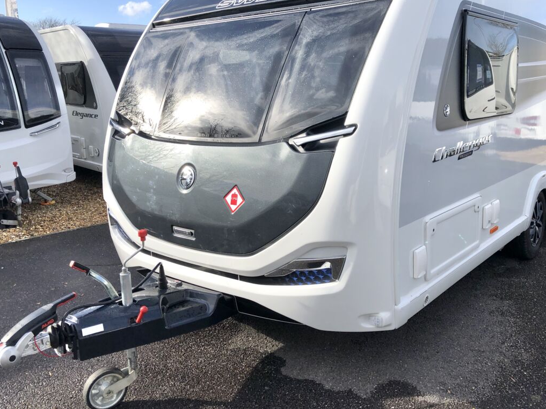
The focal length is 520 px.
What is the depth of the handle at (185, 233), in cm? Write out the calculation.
Opposite edges: (172, 230), (195, 235)
Physical size ≈ 12.9 cm
Apparent size = √((195 − 172)² + (235 − 230)²) = 24 px
Depth = focal length × physical size ÷ apparent size = 520 × 12.9 ÷ 24 = 279.5 cm
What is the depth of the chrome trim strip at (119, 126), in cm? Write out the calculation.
Opposite edges: (109, 122), (133, 132)
Physical size ≈ 17.3 cm
Apparent size = √((133 − 109)² + (132 − 122)²) = 26 px
Depth = focal length × physical size ÷ apparent size = 520 × 17.3 ÷ 26 = 346.0 cm
